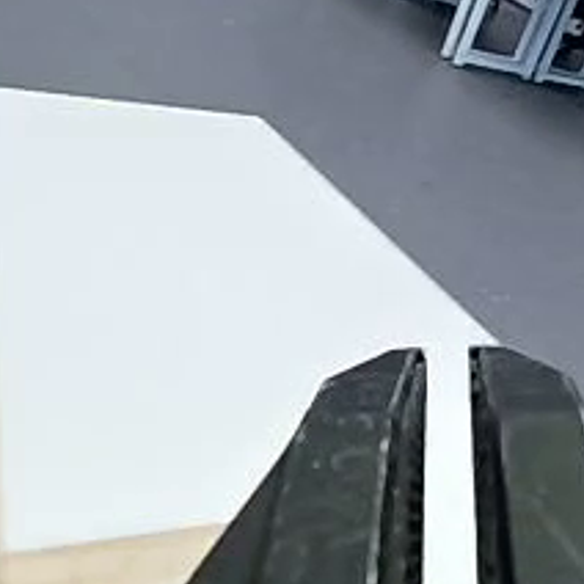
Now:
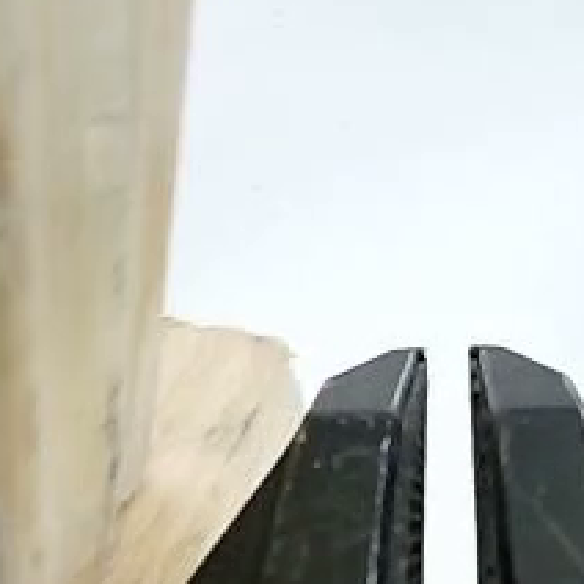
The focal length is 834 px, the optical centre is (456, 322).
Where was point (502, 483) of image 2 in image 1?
on the gripper
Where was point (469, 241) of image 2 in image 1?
out of view
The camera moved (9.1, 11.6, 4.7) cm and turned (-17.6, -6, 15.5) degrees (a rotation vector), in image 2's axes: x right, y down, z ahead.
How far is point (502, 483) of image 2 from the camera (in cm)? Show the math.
In image 1: it moves with the camera, so can't triangulate
Depth ≈ 6.9 cm
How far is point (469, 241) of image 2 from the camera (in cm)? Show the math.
In image 1: out of view, so can't triangulate
Depth ≈ 22.5 cm
